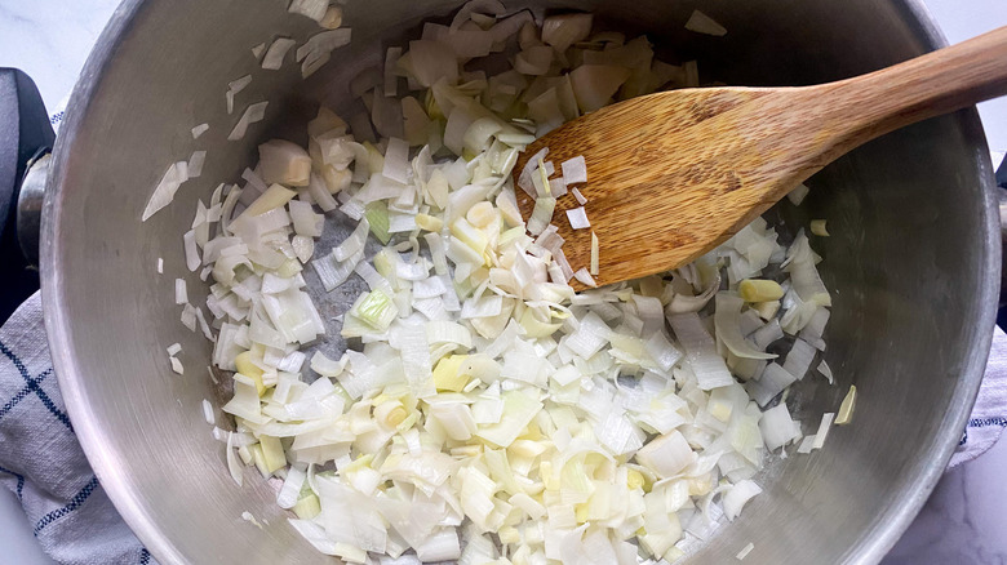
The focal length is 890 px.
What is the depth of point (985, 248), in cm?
17.9
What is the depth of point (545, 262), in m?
0.23
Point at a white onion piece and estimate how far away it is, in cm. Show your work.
Pixel: (700, 351)
Edges: (678, 314), (721, 386)
Size in pixels = √((721 − 678)² + (386 − 314)²) = 84 px
Real size ≈ 2.2 cm
Depth = focal length × real size ÷ size in pixels = 890 × 2.2 ÷ 84 = 23.3 cm
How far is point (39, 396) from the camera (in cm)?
21.9
